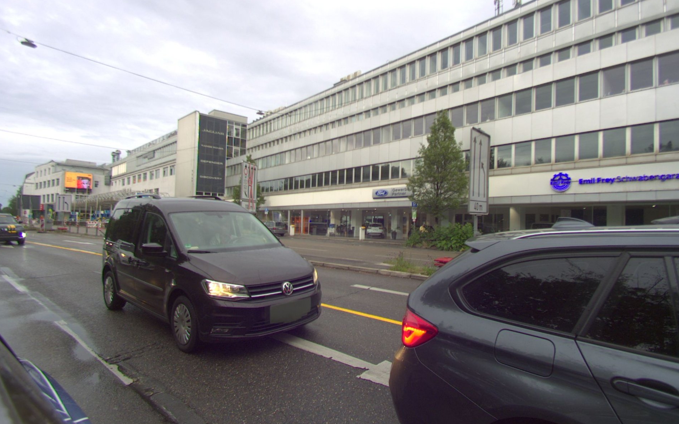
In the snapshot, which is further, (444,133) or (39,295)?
(444,133)

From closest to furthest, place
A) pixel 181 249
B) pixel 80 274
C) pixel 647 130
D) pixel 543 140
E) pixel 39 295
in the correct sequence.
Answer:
pixel 181 249
pixel 39 295
pixel 80 274
pixel 647 130
pixel 543 140

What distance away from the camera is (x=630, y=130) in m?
20.0

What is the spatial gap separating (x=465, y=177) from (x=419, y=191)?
3329 mm

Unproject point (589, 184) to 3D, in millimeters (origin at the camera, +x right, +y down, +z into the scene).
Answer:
(14607, -1593, 21086)

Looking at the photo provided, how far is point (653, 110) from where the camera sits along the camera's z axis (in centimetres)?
1913

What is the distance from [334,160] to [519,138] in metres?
19.7

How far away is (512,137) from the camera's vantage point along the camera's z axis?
969 inches

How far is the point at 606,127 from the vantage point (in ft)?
67.8

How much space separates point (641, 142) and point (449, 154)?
43.7ft

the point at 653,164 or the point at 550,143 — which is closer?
the point at 653,164

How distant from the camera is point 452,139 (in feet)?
84.8

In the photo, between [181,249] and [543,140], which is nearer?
[181,249]

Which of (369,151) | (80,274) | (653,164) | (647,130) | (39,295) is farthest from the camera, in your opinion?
(369,151)

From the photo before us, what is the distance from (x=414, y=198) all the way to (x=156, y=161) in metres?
62.8

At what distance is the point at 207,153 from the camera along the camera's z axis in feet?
196

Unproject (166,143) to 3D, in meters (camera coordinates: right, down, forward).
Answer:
(-33.59, -12.98, 68.89)

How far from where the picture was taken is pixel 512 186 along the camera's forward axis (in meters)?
24.4

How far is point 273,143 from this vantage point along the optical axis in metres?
58.1

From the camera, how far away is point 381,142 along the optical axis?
34.4m

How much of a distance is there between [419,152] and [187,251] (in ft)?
76.3

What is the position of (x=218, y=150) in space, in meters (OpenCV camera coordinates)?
(-20.71, -10.22, 61.09)

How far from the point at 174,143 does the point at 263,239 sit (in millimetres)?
68097
